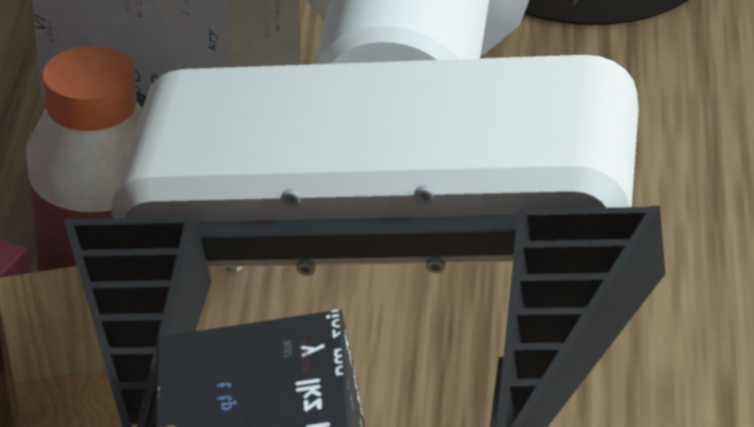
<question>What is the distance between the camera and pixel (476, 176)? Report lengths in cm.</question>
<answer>~56.1 cm.</answer>
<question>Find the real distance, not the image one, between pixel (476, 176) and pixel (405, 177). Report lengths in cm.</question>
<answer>~1.8 cm.</answer>
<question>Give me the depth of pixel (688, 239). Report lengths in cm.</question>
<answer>~84.1 cm.</answer>
